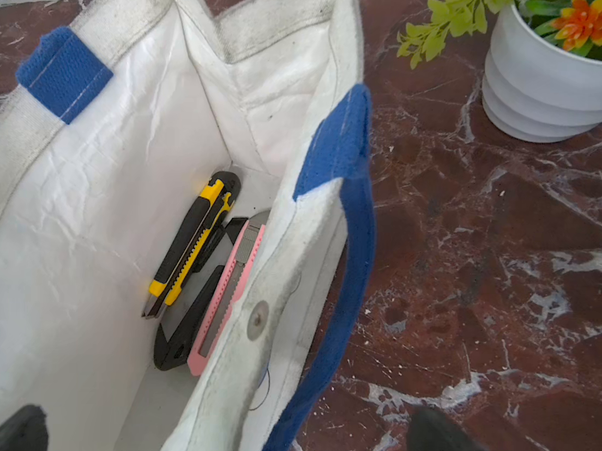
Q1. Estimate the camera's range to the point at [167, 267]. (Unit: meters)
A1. It's 0.324 m away.

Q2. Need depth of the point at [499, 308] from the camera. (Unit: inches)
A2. Approximately 13.7 in.

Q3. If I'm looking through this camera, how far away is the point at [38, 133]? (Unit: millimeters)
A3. I'd estimate 173 mm.

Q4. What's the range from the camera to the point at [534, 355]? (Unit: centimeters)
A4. About 33.5 cm from the camera.

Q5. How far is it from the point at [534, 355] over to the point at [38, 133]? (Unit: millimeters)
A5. I get 383 mm.

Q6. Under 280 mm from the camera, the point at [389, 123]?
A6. no

